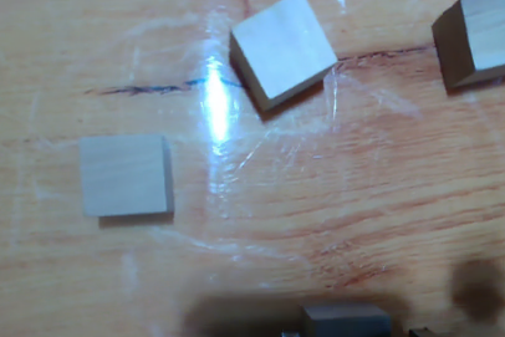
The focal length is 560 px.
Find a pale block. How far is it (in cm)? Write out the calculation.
Pixel: (125, 161)
Edge pixels: (81, 177), (170, 173)
Span in the image = sqrt((170 - 81)^2 + (177 - 173)^2) = 89 px
Actual span ≈ 3.2 cm
Distance = focal length * actual span / span in the image = 560 * 3.2 / 89 = 20.1 cm
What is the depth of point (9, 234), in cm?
23.1
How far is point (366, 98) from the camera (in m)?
0.239
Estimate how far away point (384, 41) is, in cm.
23.9
